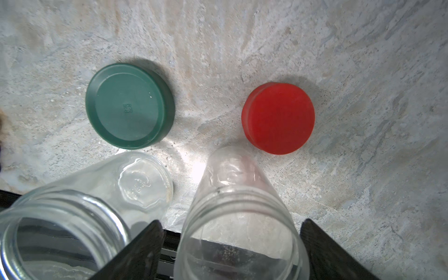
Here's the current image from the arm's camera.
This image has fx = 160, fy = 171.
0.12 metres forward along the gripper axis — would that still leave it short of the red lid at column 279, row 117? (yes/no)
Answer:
no
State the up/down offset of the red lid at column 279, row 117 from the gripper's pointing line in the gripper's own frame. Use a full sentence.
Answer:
For the arm to point straight at the red lid at column 279, row 117, its up/down shift in the gripper's own frame is 0.037 metres up.
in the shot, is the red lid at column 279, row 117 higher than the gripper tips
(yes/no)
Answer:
Yes.
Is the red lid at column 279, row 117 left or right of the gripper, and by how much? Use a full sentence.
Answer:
The sideways correction needed to align the end effector with the red lid at column 279, row 117 is 0.048 metres to the right.
